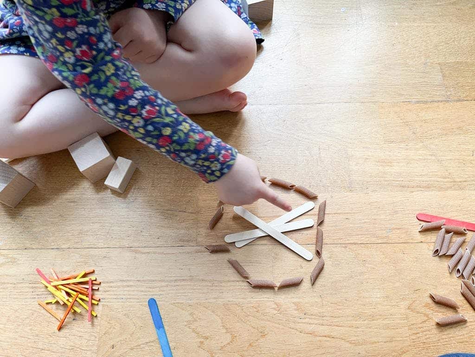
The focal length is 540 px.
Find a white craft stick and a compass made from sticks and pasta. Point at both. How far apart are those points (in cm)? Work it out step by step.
White craft stick: pixel (263, 234), depth ≈ 67.7 cm
Compass made from sticks and pasta: pixel (275, 234), depth ≈ 67.3 cm
Difference in the image plane ≈ 1.5 cm
Depth difference = 67.7 - 67.3 = 0.4 cm
Distance = √(difference in the image plane² + depth difference²) = √(1.5² + 0.4²) = 1.6 cm
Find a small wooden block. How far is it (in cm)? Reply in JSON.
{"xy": [93, 157], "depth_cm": 69.5}
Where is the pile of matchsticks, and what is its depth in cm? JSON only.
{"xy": [70, 293], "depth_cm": 65.1}
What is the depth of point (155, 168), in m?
0.724
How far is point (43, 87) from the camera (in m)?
0.686
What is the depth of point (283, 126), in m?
0.745
